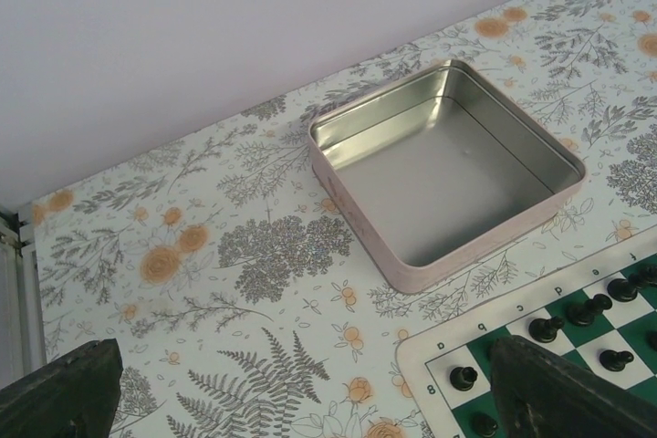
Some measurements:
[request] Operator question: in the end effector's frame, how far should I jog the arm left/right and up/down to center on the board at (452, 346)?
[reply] Move 122 mm to the right and 157 mm down.
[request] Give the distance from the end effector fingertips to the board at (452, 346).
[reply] The gap is 264 mm.
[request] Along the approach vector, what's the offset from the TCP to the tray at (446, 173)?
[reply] Something like 315 mm.
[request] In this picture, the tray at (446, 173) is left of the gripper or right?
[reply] Right, that's it.
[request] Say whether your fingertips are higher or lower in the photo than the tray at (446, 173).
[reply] In the photo, the fingertips appear lower than the tray at (446, 173).
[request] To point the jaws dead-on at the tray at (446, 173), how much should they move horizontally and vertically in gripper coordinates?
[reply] The in-plane displacement from the gripper axis to the tray at (446, 173) amounts to 148 mm to the right and 58 mm down.
